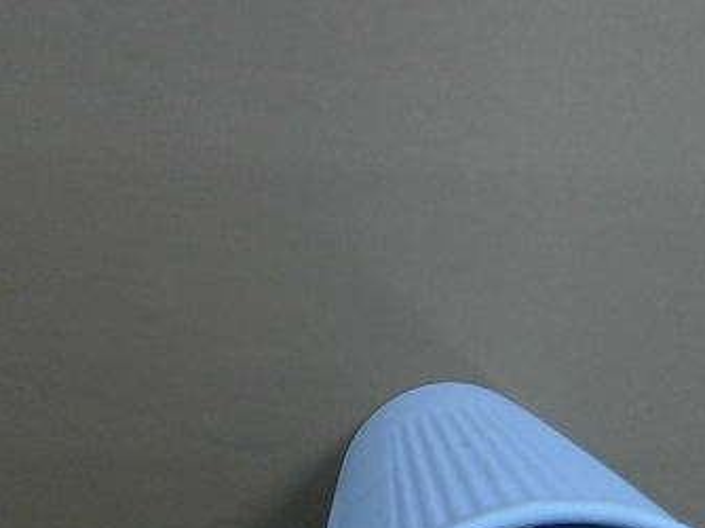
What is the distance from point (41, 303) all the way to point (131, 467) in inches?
1.84

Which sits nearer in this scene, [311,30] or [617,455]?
[311,30]

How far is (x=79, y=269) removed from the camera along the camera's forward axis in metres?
0.242

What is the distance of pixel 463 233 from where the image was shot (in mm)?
247

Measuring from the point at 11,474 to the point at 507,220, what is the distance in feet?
0.453

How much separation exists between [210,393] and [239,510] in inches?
1.23

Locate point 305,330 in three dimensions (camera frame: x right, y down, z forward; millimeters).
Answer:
(-12, 17, 248)

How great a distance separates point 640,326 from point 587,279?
1.9 cm

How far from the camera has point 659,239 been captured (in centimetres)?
25.0

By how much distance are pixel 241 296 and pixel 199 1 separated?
0.236 feet

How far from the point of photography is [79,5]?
0.233 meters

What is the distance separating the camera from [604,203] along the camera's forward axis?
24.8 cm

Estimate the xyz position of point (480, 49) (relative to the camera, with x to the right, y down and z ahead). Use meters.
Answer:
(0.032, -0.053, 0.240)

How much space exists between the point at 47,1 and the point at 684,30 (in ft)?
0.510

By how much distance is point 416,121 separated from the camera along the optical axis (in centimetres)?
24.2

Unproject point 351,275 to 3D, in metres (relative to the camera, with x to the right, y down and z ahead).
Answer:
(0.000, 0.003, 0.246)

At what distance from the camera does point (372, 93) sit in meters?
0.240

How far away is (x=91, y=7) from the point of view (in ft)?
0.766

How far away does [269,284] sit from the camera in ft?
0.805
